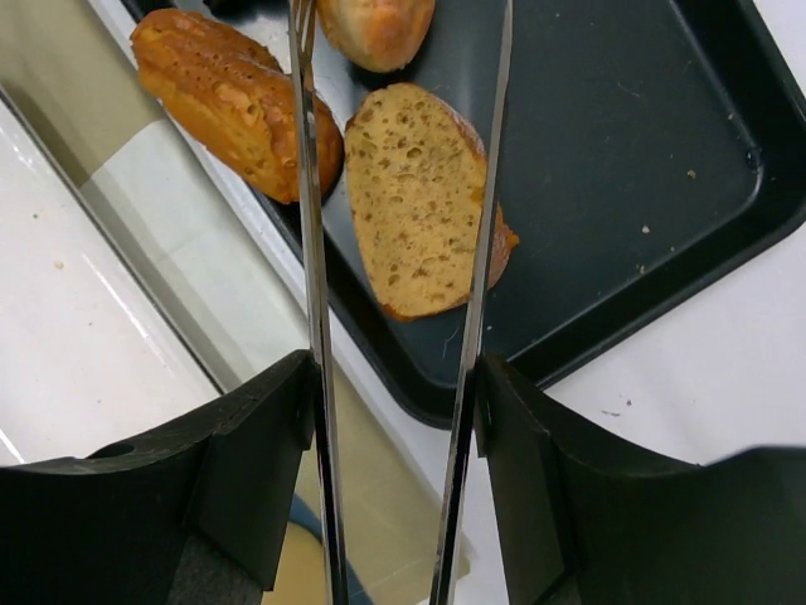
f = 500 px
Query: What does the bread slice at pixel (x=416, y=156) measure lengthwise?
Result: about 10.9 centimeters
Query: For my lab report, what is the width of the bread slice at pixel (x=416, y=156)?
Result: about 6.2 centimeters
Query: depth from camera for the bread slice at pixel (x=416, y=156)
Result: about 23.4 centimeters
Query: how far away is the black tray from the camera in this shot
Result: about 25.4 centimeters
